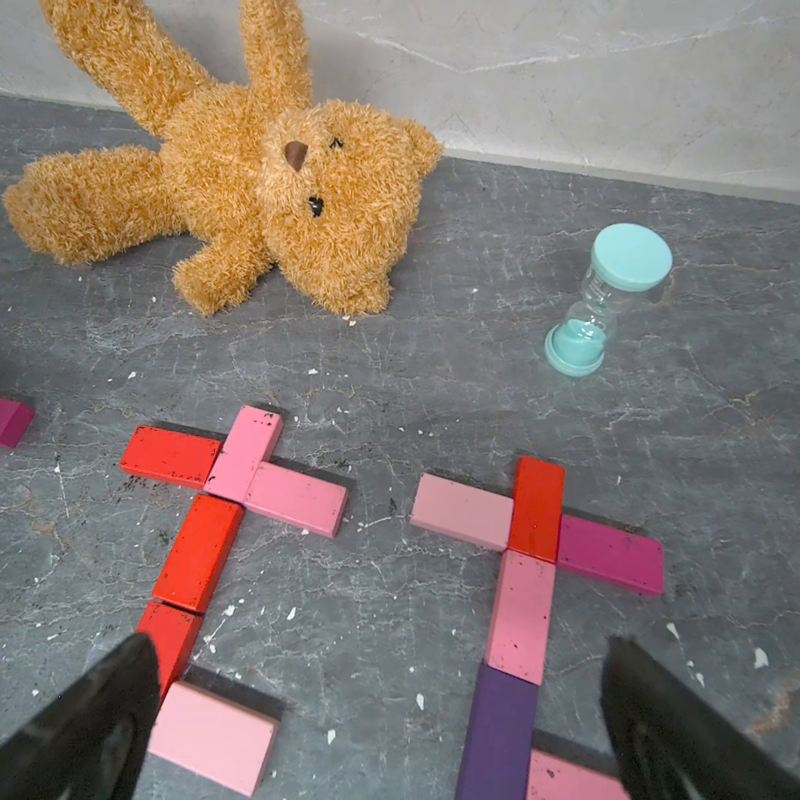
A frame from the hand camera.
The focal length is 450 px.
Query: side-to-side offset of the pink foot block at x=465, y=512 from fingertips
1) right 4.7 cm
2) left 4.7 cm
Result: 1) right 4.7 cm
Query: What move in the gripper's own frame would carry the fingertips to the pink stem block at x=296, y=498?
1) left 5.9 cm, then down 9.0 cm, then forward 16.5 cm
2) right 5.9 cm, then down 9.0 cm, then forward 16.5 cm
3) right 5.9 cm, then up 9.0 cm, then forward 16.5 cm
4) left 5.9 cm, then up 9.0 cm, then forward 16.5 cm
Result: 1) left 5.9 cm, then down 9.0 cm, then forward 16.5 cm
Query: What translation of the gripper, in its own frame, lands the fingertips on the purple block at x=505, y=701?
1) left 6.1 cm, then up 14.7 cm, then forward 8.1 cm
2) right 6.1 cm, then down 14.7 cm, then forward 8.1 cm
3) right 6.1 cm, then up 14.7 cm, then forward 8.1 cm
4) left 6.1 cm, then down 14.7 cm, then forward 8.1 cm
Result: 2) right 6.1 cm, then down 14.7 cm, then forward 8.1 cm
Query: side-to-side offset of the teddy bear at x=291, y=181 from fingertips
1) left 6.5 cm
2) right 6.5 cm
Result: 1) left 6.5 cm
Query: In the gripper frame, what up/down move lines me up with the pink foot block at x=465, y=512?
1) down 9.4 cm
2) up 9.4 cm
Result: 1) down 9.4 cm
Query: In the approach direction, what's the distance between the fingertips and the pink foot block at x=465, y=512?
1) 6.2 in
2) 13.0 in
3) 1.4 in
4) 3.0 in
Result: 1) 6.2 in
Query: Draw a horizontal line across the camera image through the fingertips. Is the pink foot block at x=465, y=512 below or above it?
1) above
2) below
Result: 1) above
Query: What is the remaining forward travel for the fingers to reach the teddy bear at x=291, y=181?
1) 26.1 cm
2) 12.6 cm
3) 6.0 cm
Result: 1) 26.1 cm
